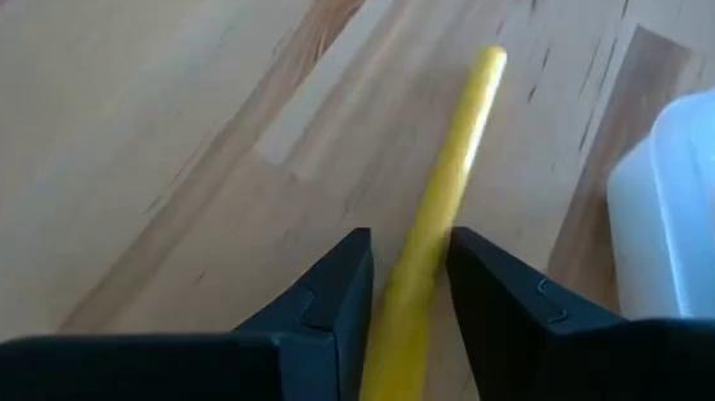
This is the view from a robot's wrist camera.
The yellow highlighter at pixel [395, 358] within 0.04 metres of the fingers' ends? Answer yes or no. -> yes
